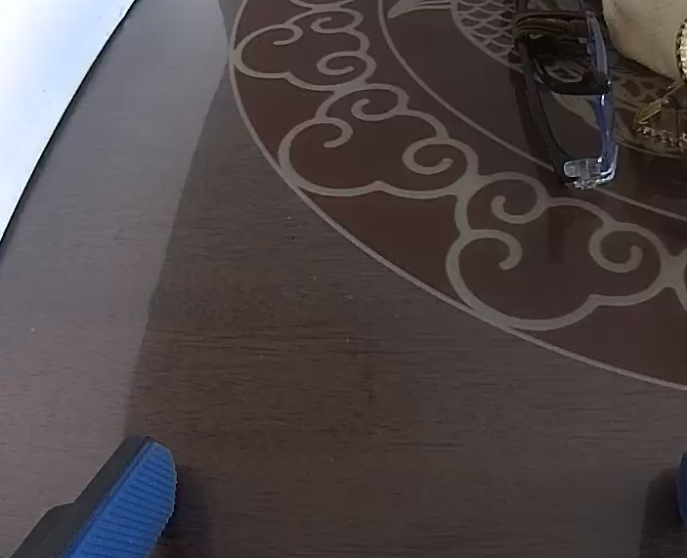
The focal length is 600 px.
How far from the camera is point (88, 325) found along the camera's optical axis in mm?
146

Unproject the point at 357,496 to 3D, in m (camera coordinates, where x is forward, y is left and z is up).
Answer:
(0.114, -0.002, -0.043)

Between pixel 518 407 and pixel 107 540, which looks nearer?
pixel 107 540

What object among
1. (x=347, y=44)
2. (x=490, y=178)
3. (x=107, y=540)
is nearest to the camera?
(x=107, y=540)

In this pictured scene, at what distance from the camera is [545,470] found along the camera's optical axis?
0.367 feet

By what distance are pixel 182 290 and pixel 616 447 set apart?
4.26 inches

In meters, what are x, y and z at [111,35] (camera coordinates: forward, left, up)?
(0.230, 0.102, 0.102)

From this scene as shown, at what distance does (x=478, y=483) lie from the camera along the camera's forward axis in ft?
0.370

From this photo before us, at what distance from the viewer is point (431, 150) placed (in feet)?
0.544

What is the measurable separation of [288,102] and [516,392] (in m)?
0.116

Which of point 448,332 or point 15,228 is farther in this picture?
point 15,228

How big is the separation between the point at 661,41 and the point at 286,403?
15.2 centimetres

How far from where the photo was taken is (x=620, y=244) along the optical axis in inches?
5.53

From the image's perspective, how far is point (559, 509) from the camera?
0.107 m

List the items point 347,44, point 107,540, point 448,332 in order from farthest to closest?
point 347,44, point 448,332, point 107,540

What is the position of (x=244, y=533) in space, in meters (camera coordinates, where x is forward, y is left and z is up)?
(0.113, 0.021, -0.051)

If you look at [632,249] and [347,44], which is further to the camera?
[347,44]

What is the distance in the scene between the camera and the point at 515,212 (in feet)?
0.491

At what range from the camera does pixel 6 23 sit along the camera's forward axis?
15.6 cm

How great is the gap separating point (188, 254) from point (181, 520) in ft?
0.226

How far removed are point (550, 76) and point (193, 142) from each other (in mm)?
115

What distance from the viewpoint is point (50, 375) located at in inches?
5.47

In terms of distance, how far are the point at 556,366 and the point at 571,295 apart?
2.0 centimetres
